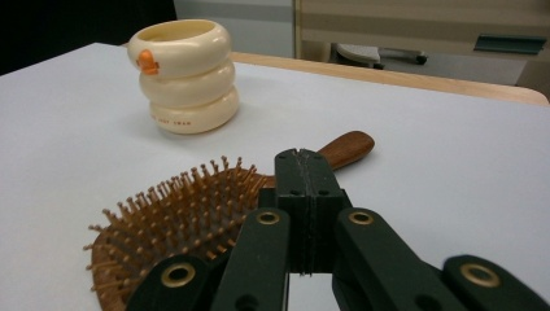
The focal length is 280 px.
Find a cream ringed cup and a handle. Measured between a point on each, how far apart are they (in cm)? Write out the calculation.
Cream ringed cup: at (184, 82), depth ~ 27.1 cm
Handle: at (346, 145), depth ~ 25.1 cm
Difference across the image ~ 16.3 cm
Depth difference = 27.1 - 25.1 = 2.0 cm
Distance = sqrt(difference across the image**2 + depth difference**2) = sqrt(16.3**2 + 2.0**2) = 16.4 cm
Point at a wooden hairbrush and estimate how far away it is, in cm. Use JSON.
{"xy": [188, 233], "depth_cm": 12.3}
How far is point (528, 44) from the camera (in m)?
1.079
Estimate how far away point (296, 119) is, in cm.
32.2
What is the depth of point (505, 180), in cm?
22.9
